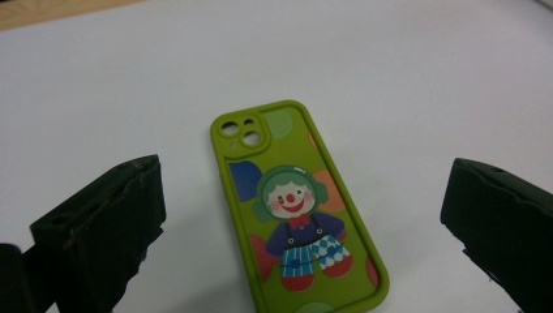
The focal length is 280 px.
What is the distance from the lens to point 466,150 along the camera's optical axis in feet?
0.712

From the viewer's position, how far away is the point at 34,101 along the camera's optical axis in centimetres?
23.2

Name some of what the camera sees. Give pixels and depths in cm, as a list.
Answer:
- phone case [296, 209]: 17.8 cm

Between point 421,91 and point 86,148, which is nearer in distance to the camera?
point 86,148

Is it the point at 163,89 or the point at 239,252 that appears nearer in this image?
the point at 239,252

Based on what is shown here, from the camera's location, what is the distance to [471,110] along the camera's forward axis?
237 mm

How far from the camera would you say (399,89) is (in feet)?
0.812

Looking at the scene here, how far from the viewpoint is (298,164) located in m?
0.194

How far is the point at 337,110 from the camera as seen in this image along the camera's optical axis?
0.767 feet

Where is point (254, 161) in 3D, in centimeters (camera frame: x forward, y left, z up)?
(19.6, 1.5, -0.3)

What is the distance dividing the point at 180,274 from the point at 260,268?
4.9 centimetres

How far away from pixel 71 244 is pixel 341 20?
12.19 inches

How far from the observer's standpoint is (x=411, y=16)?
0.992 feet

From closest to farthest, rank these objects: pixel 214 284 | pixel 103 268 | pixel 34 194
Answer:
pixel 103 268
pixel 214 284
pixel 34 194

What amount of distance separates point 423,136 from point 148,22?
28.3cm

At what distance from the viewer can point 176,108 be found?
231 mm

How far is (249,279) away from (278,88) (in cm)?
15.6

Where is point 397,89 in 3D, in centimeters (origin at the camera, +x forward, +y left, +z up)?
(24.7, -10.6, 5.9)
